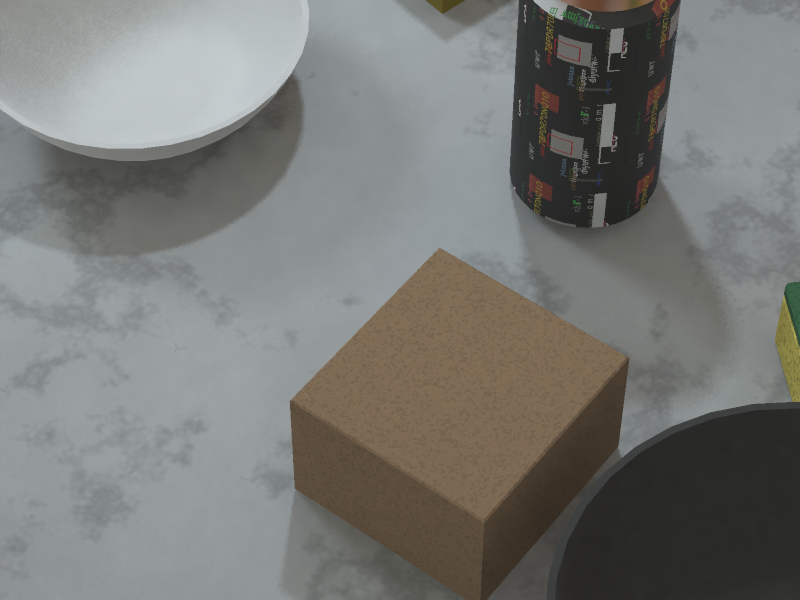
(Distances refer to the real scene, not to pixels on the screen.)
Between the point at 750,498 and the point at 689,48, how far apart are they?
26.4cm

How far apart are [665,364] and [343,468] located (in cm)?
15.6

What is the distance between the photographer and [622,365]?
0.92 metres

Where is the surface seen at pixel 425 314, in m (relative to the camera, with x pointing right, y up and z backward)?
(0.010, -0.006, -0.933)

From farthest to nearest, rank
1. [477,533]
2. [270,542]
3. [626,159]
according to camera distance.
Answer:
[626,159] → [270,542] → [477,533]

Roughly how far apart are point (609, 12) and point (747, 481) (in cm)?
18.8

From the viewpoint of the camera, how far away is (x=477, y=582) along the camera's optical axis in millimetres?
908

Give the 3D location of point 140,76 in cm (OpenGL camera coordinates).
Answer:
(-11.6, 10.0, -108.9)

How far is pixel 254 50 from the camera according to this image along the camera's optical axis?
1.09m

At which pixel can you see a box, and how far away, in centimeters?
(458, 424), 90.1 centimeters

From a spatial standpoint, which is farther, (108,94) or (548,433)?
(108,94)

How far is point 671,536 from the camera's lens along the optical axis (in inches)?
35.99

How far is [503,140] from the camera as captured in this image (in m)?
1.07

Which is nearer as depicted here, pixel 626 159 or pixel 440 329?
pixel 440 329

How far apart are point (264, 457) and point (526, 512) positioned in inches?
4.58

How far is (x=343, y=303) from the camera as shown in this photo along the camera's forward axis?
101.3 centimetres

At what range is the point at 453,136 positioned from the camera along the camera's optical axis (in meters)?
1.07

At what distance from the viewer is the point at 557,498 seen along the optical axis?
93.3 centimetres
